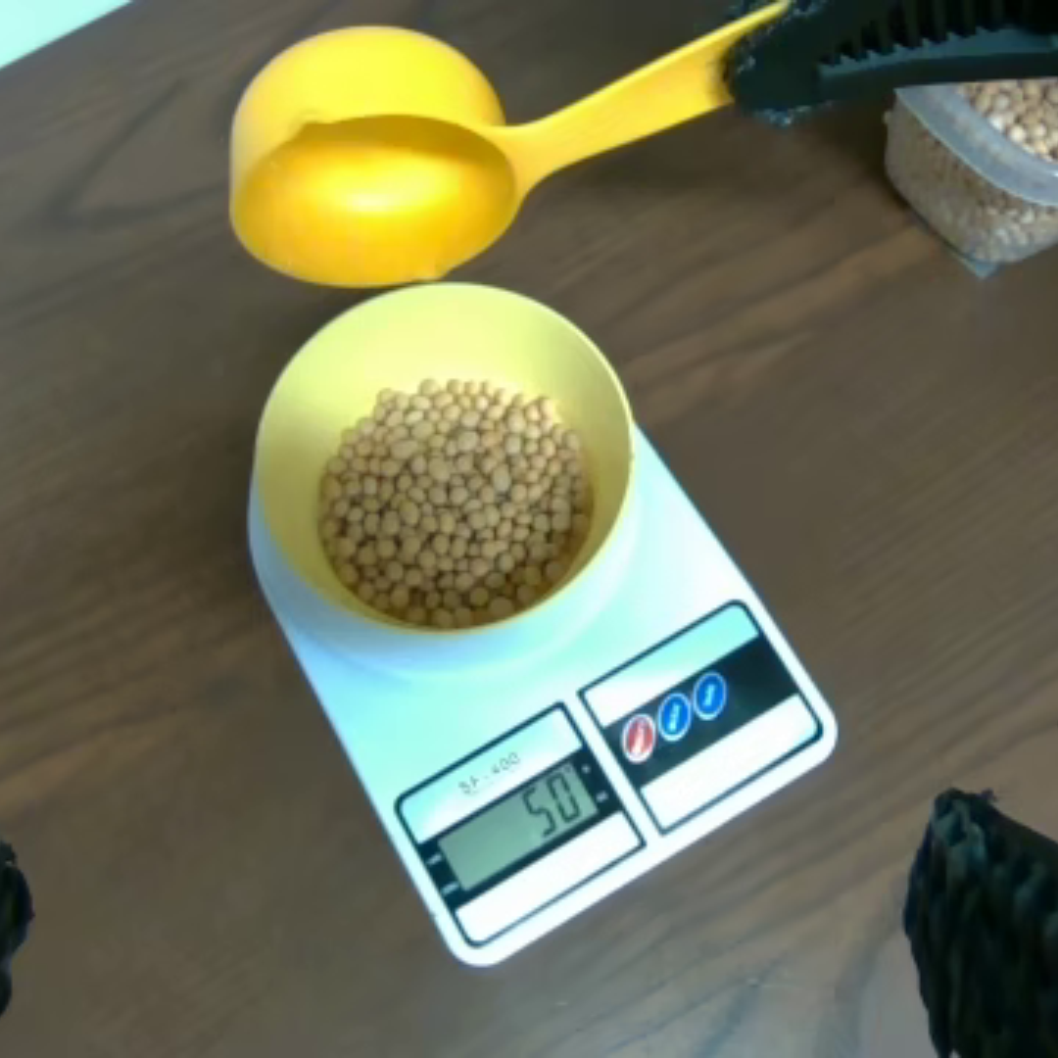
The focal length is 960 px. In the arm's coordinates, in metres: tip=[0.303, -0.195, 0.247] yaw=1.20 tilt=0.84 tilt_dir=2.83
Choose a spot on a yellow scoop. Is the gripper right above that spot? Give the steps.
Yellow scoop: at (383, 166)
Going straight down, the gripper lands at: (505, 903)
Gap right in the picture ≈ -0.023 m
Gap up in the picture ≈ 0.150 m
Picture right, in the arm's axes = (cos(yaw), sin(yaw)) = (cos(1.20), sin(1.20)) = (0.362, 0.932)
Picture up, in the arm's axes = (-sin(yaw), cos(yaw)) = (-0.932, 0.362)
Move = gap right × picture right + gap up × picture up = -0.023 × (0.362, 0.932) + 0.150 × (-0.932, 0.362) = (-0.148, 0.033) m
Target = tip + move = (0.303, -0.195) + (-0.148, 0.033) = (0.155, -0.162) m
Length of the move = √((-0.148)² + 0.033²) = 0.152 m
Lined up (within 0.02 m)? 0.152 ≥ 0.02, so no
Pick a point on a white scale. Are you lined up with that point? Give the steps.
White scale: at (559, 759)
Going straight down, the gripper lands at: (505, 903)
Gap right in the picture ≈ 0.020 m
Gap up in the picture ≈ 0.046 m
Picture right, in the arm's axes = (cos(yaw), sin(yaw)) = (cos(1.20), sin(1.20)) = (0.362, 0.932)
Picture up, in the arm's axes = (-sin(yaw), cos(yaw)) = (-0.932, 0.362)
Move = gap right × picture right + gap up × picture up = 0.020 × (0.362, 0.932) + 0.046 × (-0.932, 0.362) = (-0.036, 0.035) m
Target = tip + move = (0.303, -0.195) + (-0.036, 0.035) = (0.267, -0.160) m
Length of the move = √((-0.036)² + 0.035²) = 0.050 m
Lined up (within 0.02 m)? 0.050 ≥ 0.02, so no
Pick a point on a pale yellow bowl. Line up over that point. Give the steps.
Pale yellow bowl: at (442, 333)
Going straight down, the gripper lands at: (505, 903)
Gap right in the picture ≈ -0.020 m
Gap up in the picture ≈ 0.186 m
Picture right, in the arm's axes = (cos(yaw), sin(yaw)) = (cos(1.20), sin(1.20)) = (0.362, 0.932)
Picture up, in the arm's axes = (-sin(yaw), cos(yaw)) = (-0.932, 0.362)
Move = gap right × picture right + gap up × picture up = -0.020 × (0.362, 0.932) + 0.186 × (-0.932, 0.362) = (-0.181, 0.049) m
Target = tip + move = (0.303, -0.195) + (-0.181, 0.049) = (0.122, -0.146) m
Length of the move = √((-0.181)² + 0.049²) = 0.188 m
Lined up before moving (within 0.02 m)? 0.188 ≥ 0.02, so no
